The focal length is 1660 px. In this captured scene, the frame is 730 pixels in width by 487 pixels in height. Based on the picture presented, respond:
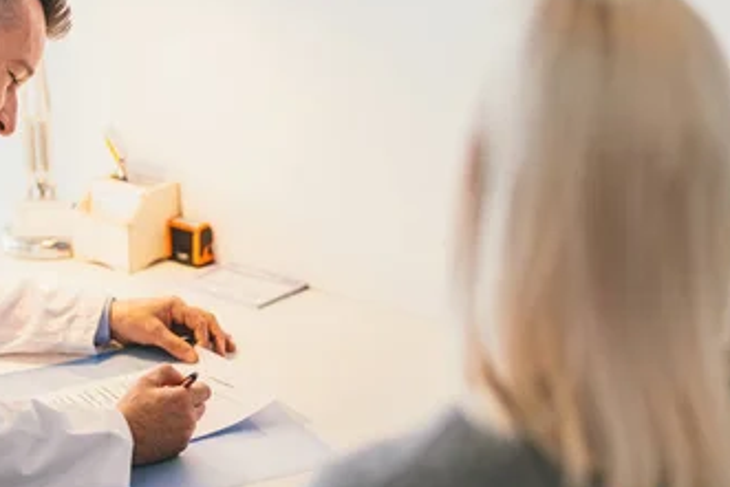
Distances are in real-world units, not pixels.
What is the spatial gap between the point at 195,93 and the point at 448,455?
1.52 m

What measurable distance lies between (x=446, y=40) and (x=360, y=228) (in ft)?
1.03

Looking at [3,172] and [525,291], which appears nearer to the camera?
[525,291]

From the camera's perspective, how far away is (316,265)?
7.90 ft

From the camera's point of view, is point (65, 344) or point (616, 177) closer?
point (616, 177)

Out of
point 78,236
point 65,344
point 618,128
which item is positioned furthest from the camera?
point 78,236

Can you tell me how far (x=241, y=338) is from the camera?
2.21 metres

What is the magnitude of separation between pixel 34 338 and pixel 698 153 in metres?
1.28

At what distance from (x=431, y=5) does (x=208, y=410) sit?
2.05 ft

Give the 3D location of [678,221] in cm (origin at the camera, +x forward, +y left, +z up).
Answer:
(102, -19, 1)

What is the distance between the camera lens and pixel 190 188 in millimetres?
2520

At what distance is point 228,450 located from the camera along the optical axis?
186 centimetres

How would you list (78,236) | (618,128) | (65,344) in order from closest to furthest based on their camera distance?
1. (618,128)
2. (65,344)
3. (78,236)

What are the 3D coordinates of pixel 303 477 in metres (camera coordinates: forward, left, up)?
(1.81, 0.07, -0.25)

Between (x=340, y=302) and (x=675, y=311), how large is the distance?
53.6 inches

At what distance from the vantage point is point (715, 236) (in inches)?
40.6

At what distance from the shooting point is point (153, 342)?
2118 millimetres

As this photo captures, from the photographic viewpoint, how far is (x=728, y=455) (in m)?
1.02

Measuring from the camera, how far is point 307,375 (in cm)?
208

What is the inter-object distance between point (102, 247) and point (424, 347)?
0.56 m

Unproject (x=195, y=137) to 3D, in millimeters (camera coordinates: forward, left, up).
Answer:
(2489, 255, 159)

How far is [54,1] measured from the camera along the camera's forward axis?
6.42ft

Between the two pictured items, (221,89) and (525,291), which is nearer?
(525,291)
